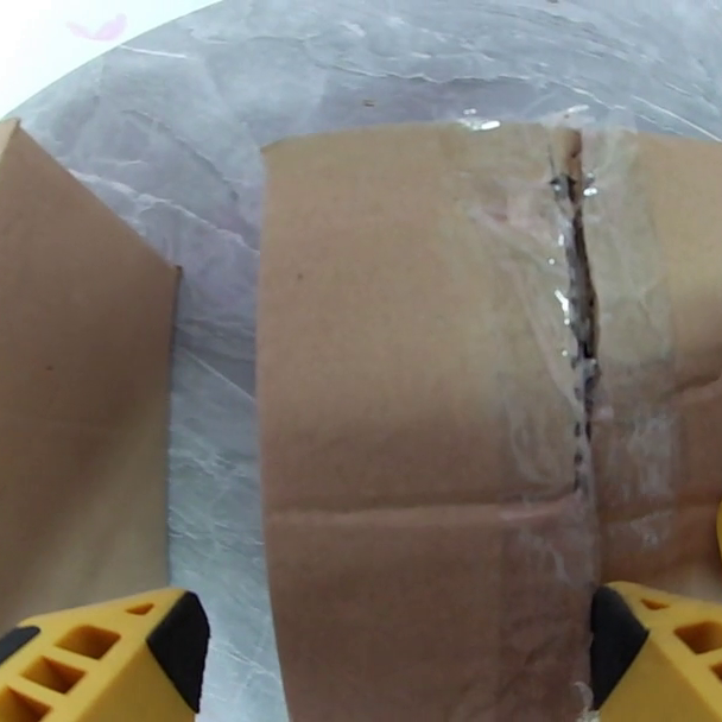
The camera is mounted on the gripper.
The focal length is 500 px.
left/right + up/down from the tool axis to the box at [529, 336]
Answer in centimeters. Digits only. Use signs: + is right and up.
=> 2.4, 4.5
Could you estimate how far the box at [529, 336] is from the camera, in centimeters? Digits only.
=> 9.9
